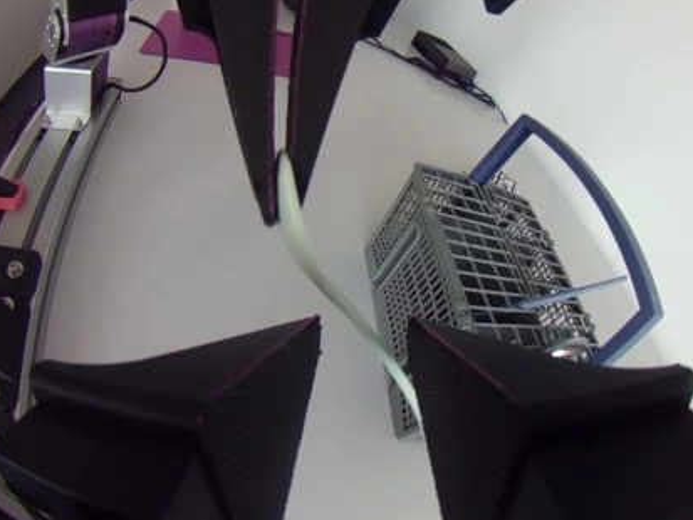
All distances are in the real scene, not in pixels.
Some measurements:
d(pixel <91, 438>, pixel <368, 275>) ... 35.7cm
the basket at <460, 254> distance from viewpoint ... 28.2cm
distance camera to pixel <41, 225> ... 23.1cm
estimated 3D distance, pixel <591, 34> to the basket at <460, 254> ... 82.8cm
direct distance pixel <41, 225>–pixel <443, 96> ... 86.8cm
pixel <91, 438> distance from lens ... 3.7cm
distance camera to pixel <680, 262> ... 51.8cm
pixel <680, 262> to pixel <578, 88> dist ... 47.9cm
